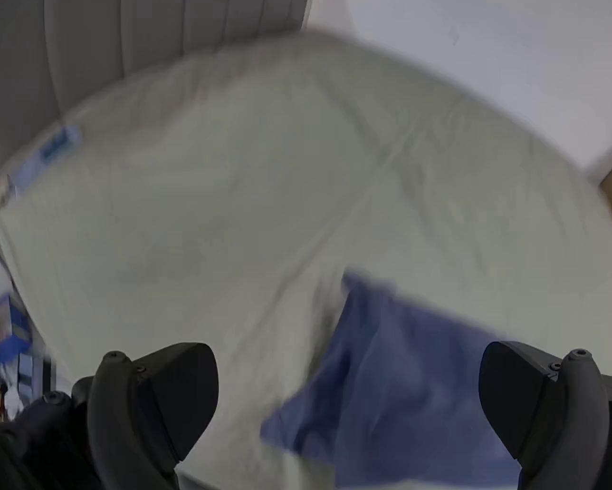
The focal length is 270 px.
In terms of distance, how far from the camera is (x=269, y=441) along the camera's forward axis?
0.179m

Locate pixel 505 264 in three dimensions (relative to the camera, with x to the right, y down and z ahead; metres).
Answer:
(0.281, 0.035, 0.311)

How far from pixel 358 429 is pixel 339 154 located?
33.9 centimetres

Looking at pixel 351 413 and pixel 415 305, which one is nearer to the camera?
pixel 351 413

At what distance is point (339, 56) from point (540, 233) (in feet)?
2.244

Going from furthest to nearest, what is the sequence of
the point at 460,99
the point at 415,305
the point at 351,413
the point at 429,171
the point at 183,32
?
the point at 460,99, the point at 183,32, the point at 429,171, the point at 415,305, the point at 351,413

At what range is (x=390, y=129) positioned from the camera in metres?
0.444

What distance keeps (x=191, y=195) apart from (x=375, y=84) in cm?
52.1

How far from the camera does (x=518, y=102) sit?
708 millimetres

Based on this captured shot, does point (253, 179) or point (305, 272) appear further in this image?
point (253, 179)

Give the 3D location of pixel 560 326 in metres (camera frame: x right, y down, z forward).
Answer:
(0.361, 0.135, 0.262)

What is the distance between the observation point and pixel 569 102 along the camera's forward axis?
0.573 m

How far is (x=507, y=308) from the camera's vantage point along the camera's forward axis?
272 millimetres

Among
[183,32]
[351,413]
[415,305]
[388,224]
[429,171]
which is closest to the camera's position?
[351,413]

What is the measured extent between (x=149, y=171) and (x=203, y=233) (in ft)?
0.413

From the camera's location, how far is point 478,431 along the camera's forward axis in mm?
189

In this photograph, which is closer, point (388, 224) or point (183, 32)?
point (388, 224)

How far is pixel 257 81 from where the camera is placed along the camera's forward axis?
1.523 ft

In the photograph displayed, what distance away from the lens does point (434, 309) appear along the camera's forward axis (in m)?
0.263

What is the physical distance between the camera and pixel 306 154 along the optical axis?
362mm

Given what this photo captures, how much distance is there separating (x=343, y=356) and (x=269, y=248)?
5.01 inches

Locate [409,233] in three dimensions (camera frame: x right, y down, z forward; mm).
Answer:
(127, -13, 315)

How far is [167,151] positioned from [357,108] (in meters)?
0.348
